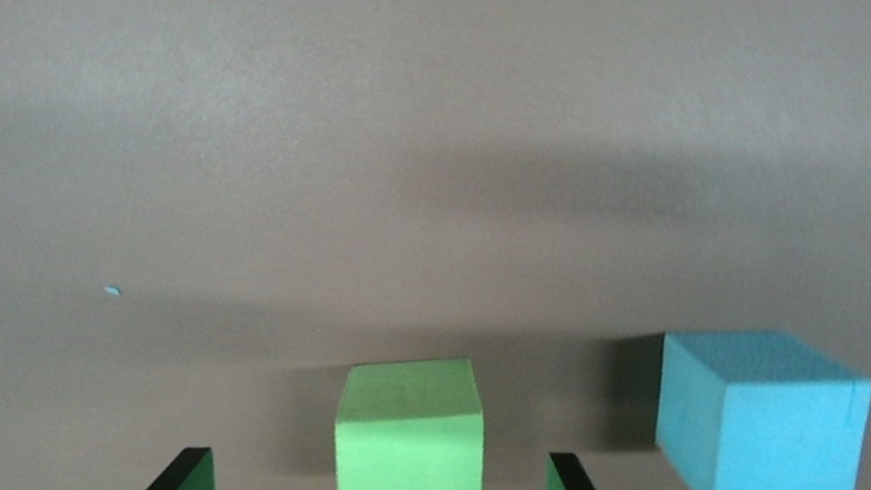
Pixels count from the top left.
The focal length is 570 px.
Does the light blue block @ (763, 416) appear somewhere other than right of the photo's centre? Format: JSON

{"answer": "no"}

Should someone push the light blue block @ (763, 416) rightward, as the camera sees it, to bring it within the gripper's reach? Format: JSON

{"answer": "no"}

